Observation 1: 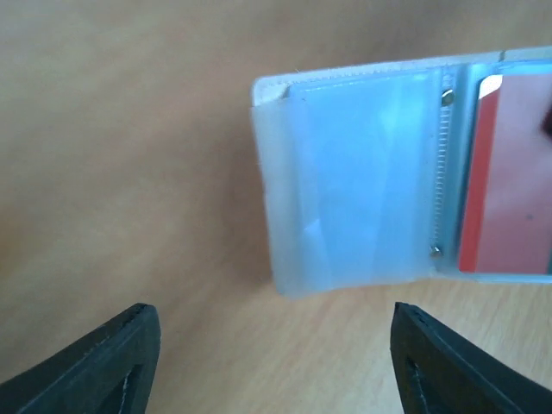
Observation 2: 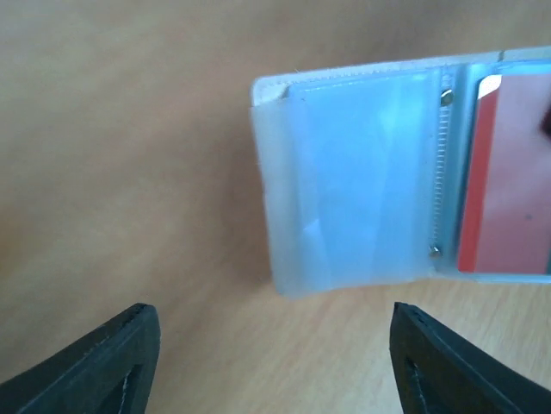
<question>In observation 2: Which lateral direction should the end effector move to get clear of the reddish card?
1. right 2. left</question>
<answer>2</answer>
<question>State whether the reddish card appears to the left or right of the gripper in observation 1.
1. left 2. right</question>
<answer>2</answer>
